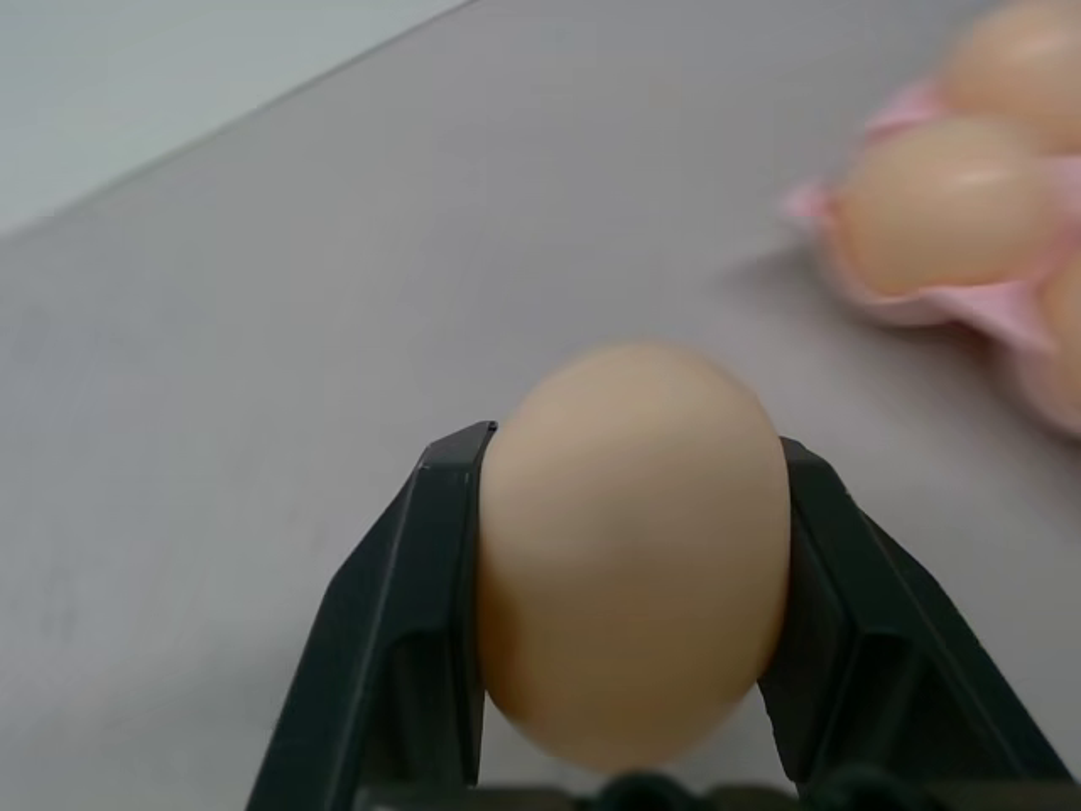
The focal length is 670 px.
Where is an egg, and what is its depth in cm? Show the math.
Pixel: (632, 570)
Opposite edges: (478, 557), (787, 557)
Size in the image = 787 - 478 = 309 px
Actual size: about 3.2 cm
Distance from the camera = focal length * actual size / size in the image = 670 * 3.2 / 309 = 6.9 cm
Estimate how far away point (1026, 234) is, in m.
0.124
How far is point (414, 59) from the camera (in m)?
0.227
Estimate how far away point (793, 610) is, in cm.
7.0
